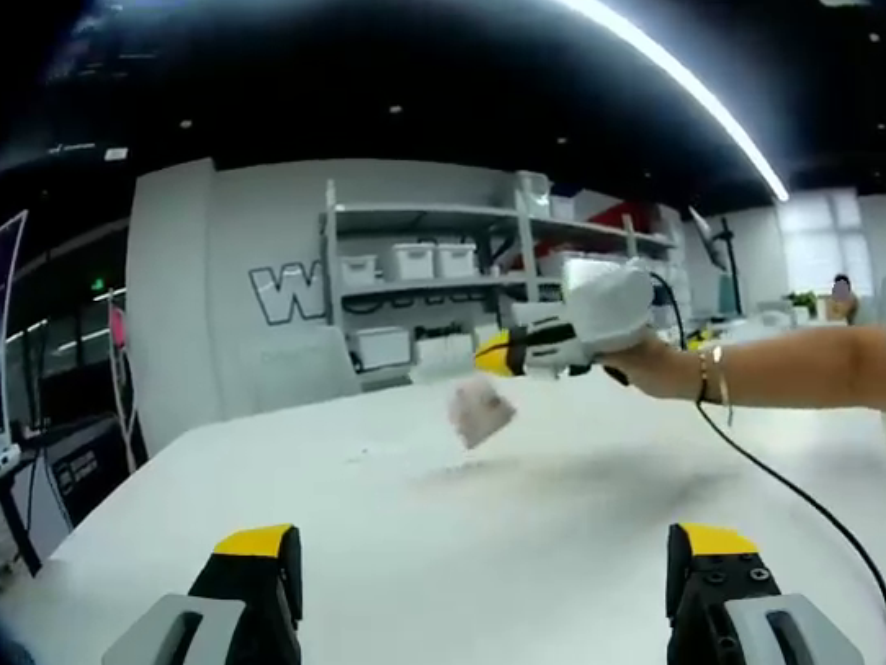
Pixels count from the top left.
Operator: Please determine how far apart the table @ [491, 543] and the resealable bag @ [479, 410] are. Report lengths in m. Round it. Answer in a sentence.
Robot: The table @ [491, 543] and the resealable bag @ [479, 410] sit about 0.17 metres from each other.
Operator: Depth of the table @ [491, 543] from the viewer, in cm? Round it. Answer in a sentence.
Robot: From the viewpoint of this photo, the table @ [491, 543] is 26 centimetres away.
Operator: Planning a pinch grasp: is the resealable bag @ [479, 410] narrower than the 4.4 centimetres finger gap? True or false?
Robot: False
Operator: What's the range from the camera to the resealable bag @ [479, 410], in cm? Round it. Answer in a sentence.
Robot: The resealable bag @ [479, 410] has a depth from the camera of 39 centimetres.
